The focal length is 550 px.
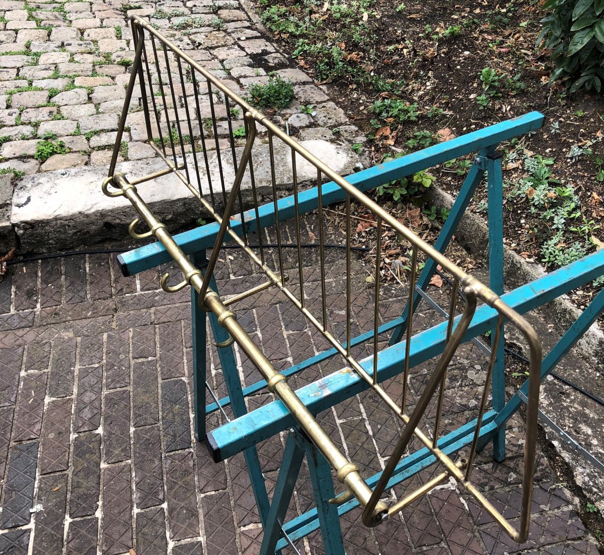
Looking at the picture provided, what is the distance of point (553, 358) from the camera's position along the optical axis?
2305mm

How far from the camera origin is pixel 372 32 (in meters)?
6.20

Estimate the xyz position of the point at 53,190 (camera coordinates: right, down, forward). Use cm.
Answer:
(-190, -67, 418)

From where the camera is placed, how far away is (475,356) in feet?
11.2

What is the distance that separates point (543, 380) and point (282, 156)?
2.71 metres

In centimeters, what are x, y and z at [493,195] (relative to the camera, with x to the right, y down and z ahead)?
(85, -36, 243)

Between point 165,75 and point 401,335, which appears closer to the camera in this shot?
point 401,335

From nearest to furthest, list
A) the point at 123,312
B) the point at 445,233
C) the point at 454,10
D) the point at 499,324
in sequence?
the point at 499,324 → the point at 445,233 → the point at 123,312 → the point at 454,10

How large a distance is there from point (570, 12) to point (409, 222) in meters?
2.10

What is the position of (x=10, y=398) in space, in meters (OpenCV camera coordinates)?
(-1.70, 0.71, 3.19)

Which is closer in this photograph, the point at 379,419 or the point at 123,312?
the point at 379,419

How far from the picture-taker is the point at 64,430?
3.04 metres

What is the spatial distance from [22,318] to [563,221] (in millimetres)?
3774

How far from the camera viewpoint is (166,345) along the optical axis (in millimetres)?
3488

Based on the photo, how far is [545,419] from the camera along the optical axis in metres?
2.49

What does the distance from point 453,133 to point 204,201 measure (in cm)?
322

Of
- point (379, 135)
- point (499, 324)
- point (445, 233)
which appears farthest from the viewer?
point (379, 135)

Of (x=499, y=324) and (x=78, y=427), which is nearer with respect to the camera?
(x=499, y=324)

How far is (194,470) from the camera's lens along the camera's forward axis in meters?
2.88

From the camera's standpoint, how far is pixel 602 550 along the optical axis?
8.37 ft

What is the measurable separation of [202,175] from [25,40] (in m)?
3.55

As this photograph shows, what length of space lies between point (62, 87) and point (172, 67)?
1126mm

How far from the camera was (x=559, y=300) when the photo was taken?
351cm
